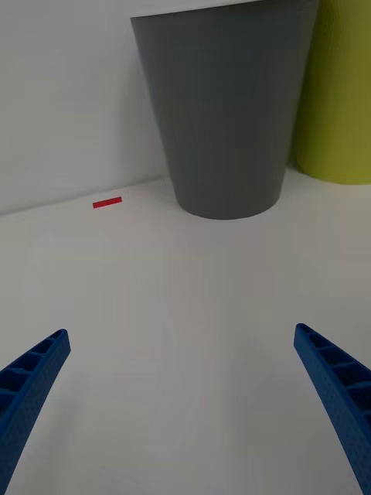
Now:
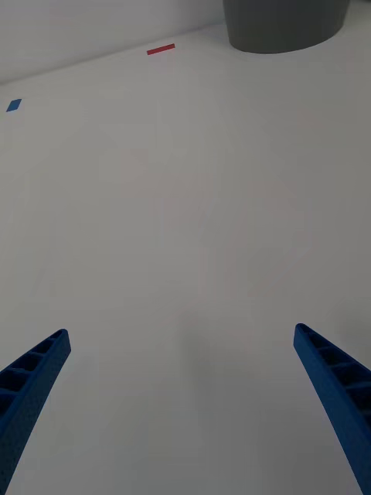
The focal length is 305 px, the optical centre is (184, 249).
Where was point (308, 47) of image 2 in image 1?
[250, 216]
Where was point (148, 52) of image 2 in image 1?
[94, 205]
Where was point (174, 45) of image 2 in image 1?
[121, 198]
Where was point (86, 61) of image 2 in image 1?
[25, 209]
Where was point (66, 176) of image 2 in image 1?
out of view
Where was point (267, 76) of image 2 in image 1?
[216, 249]
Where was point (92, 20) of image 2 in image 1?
[34, 175]
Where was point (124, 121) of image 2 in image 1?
[65, 303]
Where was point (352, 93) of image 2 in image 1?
[304, 280]
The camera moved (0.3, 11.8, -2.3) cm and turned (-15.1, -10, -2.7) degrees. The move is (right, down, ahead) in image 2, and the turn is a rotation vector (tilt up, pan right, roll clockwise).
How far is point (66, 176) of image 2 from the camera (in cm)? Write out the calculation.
Same point in image 1: out of view, so can't triangulate
Depth: about 31.7 cm
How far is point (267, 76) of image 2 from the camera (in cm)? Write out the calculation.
Same point in image 1: (216, 249)
Lens distortion: small
Without the rotation = (216, 249) rotated by (15.1, 10, 2.7) degrees = (276, 168)
Disparity in y = 168 - 76 = 92 px
Pixels from centre = 168 - 249 = -81 px
Depth = (focal length * move down - pixels from centre * move ahead) / disparity = (305 * 11.8 - (-81) * (-2.3)) / 92 = (3599 - 186.3) / 92 = 3412.7 / 92 = 37.1 cm
